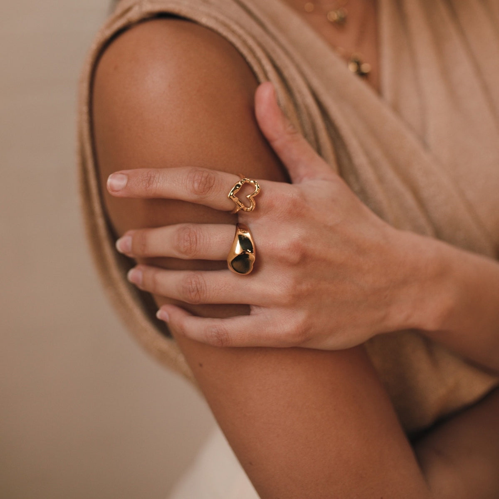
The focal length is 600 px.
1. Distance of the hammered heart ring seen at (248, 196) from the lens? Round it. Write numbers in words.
twenty-eight centimetres
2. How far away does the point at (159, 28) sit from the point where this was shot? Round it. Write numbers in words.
thirty centimetres
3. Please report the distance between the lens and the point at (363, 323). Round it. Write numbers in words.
thirty-one centimetres
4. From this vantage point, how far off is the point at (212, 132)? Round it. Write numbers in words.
twenty-nine centimetres
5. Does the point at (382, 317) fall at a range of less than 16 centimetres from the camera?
no
